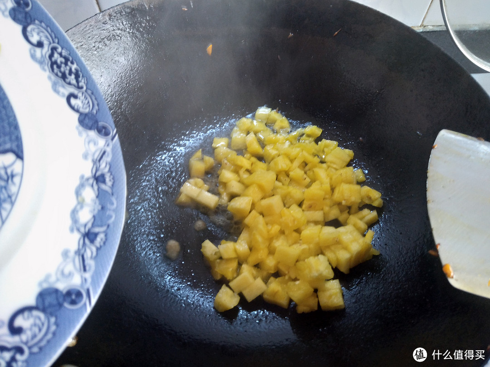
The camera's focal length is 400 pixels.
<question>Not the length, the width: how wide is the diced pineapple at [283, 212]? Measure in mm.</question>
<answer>137</answer>
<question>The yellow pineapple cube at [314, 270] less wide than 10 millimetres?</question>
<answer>Nope.</answer>
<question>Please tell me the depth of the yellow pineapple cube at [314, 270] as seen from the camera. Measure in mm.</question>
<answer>270</answer>
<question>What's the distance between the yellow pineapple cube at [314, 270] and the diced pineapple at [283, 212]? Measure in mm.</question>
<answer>47</answer>
